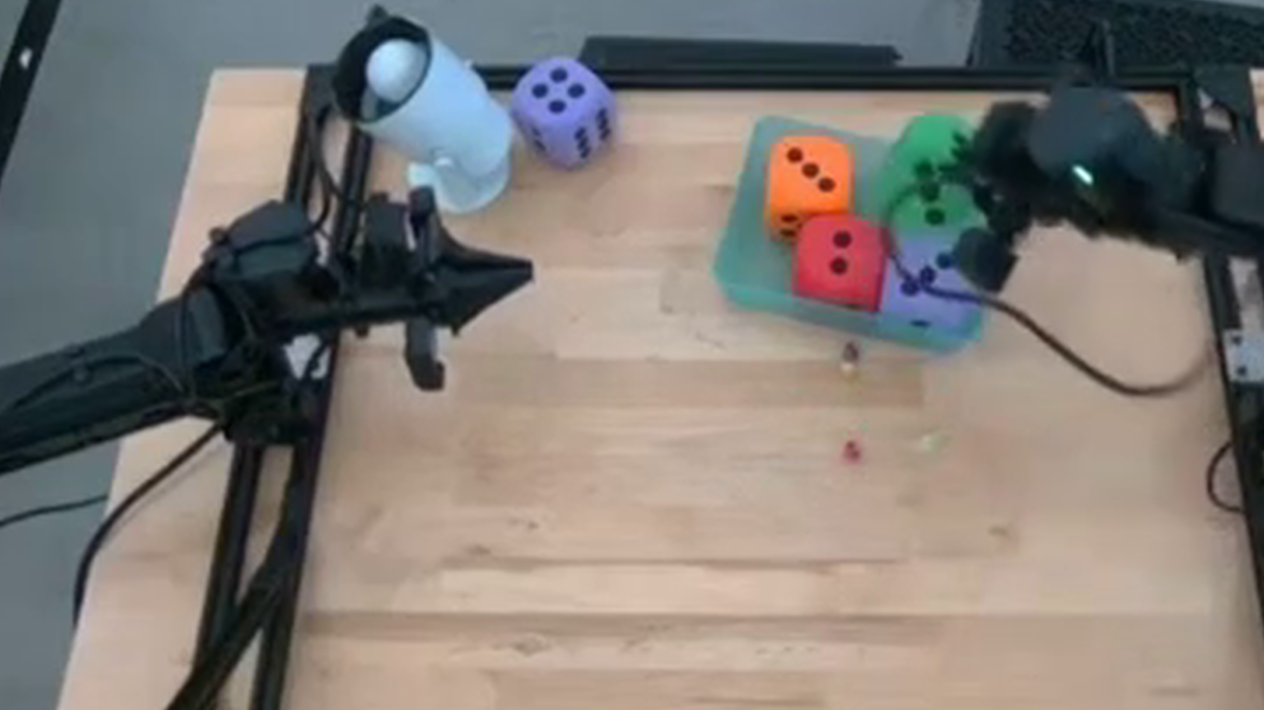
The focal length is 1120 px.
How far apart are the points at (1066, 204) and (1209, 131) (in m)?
0.11
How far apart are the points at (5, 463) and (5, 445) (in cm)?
1.8
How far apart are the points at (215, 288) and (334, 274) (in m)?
0.09
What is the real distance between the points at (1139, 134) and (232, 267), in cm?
62.5
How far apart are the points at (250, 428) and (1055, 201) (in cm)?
68.6
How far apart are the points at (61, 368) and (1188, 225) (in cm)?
79.9
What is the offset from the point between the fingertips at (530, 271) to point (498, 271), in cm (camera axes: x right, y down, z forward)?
-2.6, 0.0, 0.1
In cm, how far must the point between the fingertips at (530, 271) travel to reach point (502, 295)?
3.0
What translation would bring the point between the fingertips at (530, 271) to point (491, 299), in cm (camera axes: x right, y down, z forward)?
-2.9, 2.3, -1.0
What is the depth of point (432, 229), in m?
0.94
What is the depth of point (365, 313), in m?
0.88
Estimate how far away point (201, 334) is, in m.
0.85
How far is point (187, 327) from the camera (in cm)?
85.0
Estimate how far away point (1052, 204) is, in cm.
79.4
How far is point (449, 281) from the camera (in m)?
0.88
